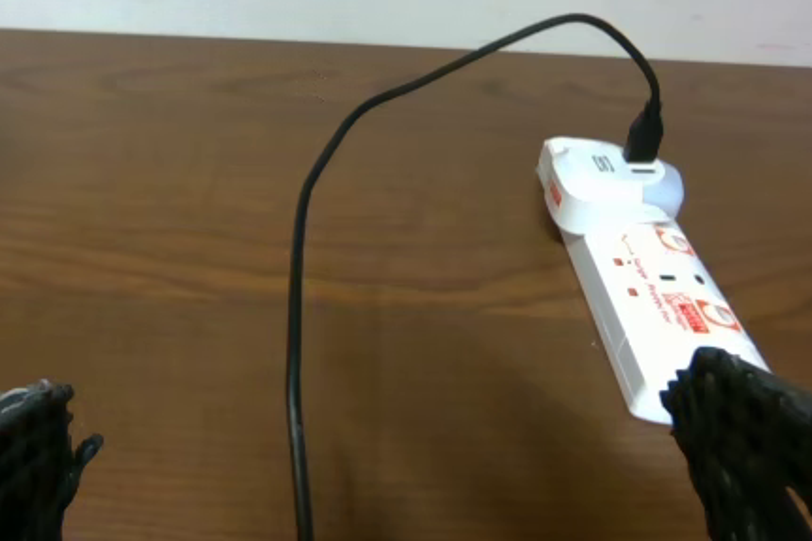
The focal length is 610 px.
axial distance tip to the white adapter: 16.8 centimetres
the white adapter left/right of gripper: right
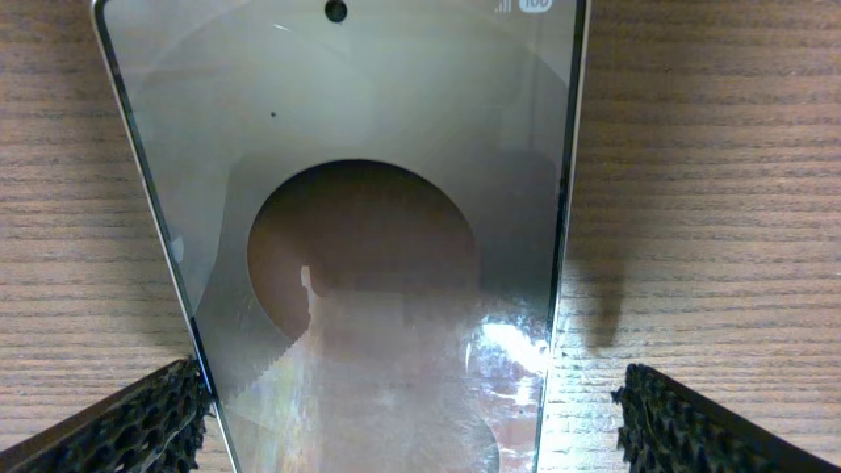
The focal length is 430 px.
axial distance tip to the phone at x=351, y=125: 1.0 centimetres
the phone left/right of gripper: left
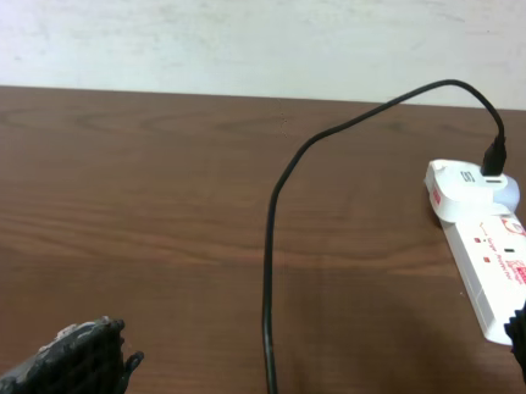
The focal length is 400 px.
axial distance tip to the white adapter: 16.8 centimetres
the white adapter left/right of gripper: right
